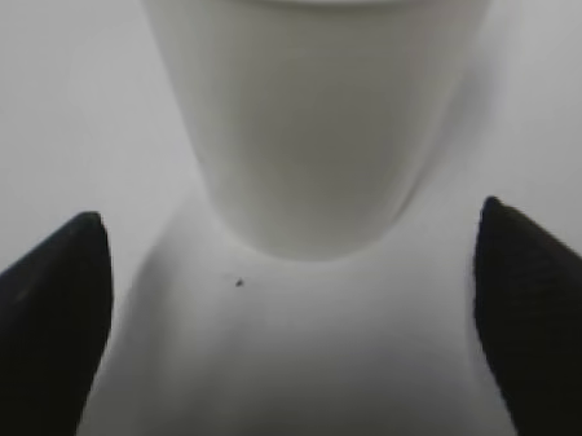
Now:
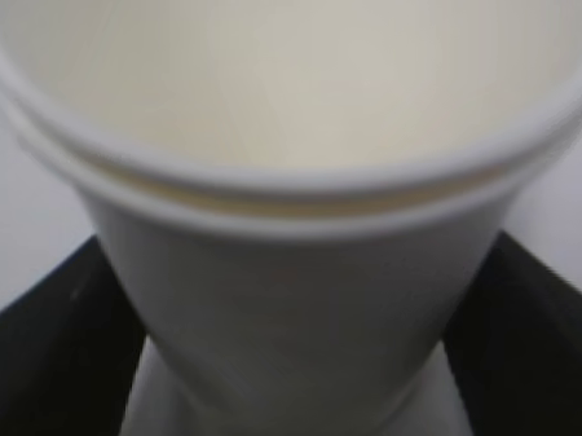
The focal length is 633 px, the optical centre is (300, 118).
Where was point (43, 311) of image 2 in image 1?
on the gripper
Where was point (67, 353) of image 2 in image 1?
on the gripper
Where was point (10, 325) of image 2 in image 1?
on the gripper
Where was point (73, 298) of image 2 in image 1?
on the gripper
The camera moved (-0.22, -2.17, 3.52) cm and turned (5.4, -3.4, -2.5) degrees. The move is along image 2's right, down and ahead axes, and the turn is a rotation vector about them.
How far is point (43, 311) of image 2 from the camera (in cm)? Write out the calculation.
Match in image 1: it moves with the camera, so can't triangulate
Depth ~ 8.3 cm
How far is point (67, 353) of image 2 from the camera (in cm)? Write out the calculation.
Match in image 1: it moves with the camera, so can't triangulate
Depth ~ 7.9 cm
